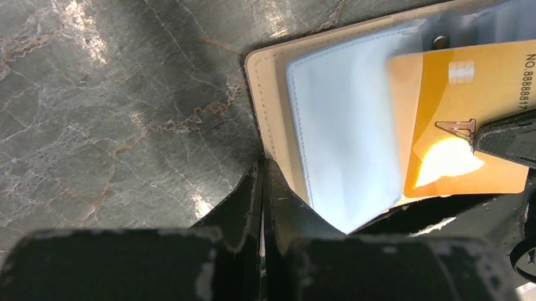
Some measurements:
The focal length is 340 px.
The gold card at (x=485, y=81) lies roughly 9 cm from the fingertips.
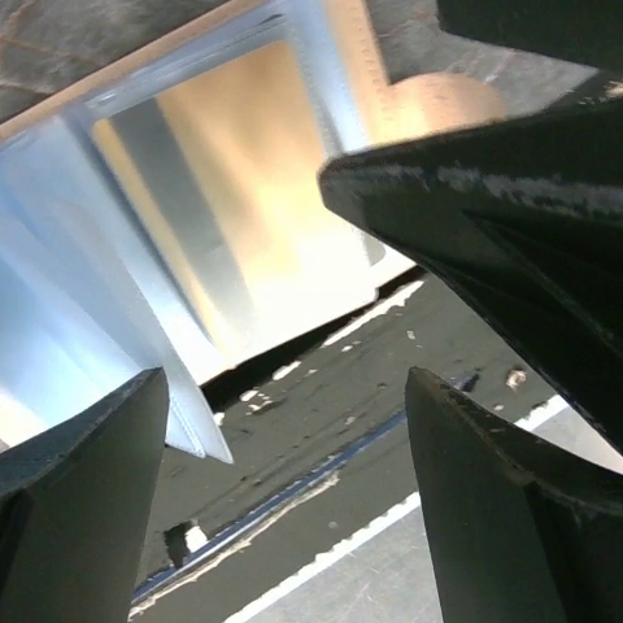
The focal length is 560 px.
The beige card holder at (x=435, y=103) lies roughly 10 cm from the fingertips.
